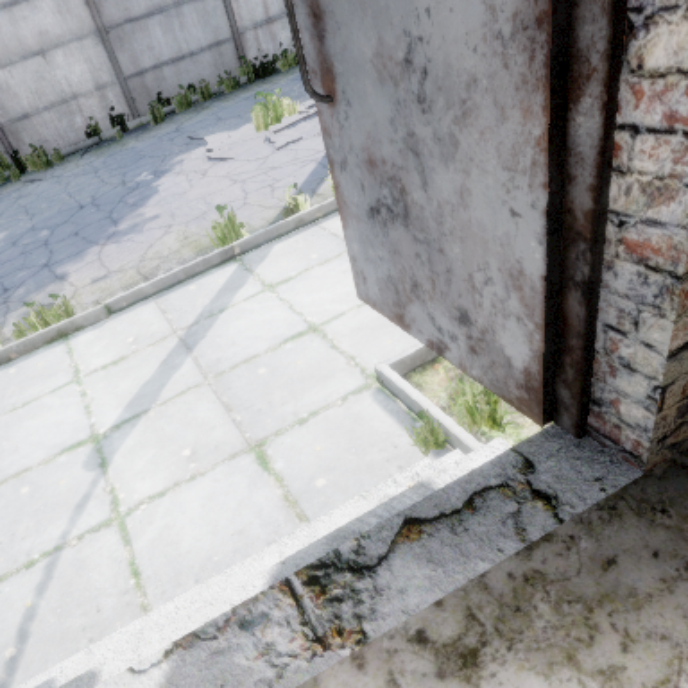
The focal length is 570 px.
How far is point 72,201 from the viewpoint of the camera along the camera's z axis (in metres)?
10.0

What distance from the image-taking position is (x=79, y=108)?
13.4 metres

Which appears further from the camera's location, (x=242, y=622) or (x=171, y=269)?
(x=171, y=269)

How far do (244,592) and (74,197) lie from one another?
10.0m

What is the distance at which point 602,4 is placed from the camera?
1.19 metres

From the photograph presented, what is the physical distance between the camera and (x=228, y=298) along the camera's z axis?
5747 mm

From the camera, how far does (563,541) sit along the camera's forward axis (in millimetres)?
1490

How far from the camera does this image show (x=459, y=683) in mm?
1232

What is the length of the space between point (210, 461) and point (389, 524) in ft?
7.99

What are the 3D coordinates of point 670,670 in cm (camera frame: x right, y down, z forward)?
(69, 70, 119)

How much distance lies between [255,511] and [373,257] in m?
1.78

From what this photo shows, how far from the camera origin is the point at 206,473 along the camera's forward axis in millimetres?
3717

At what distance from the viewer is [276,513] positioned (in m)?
3.31

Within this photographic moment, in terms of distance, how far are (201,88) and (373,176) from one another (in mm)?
13390

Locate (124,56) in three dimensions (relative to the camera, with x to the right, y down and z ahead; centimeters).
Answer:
(-494, -626, 1345)

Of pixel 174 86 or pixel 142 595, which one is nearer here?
pixel 142 595

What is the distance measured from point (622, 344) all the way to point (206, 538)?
2582 millimetres

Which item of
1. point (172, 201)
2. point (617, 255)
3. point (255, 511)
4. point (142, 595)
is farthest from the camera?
point (172, 201)

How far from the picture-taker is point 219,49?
567 inches

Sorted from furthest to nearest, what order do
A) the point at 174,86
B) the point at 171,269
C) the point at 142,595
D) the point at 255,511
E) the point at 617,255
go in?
the point at 174,86, the point at 171,269, the point at 255,511, the point at 142,595, the point at 617,255

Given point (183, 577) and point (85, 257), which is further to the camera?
point (85, 257)

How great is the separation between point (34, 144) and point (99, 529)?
12.4 meters

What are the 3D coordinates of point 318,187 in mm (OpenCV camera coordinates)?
(-372, -1936, 7697)
